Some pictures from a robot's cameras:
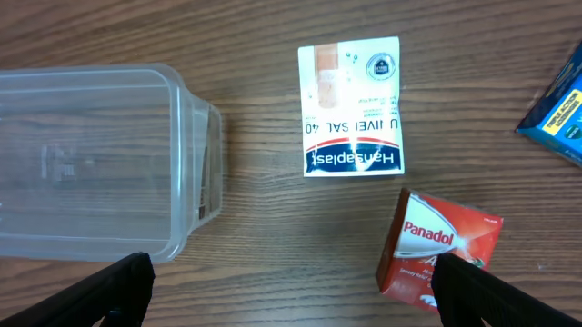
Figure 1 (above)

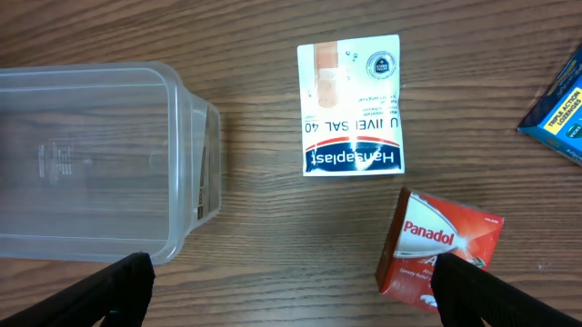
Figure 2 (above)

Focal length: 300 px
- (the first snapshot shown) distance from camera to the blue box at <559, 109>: 0.211 m
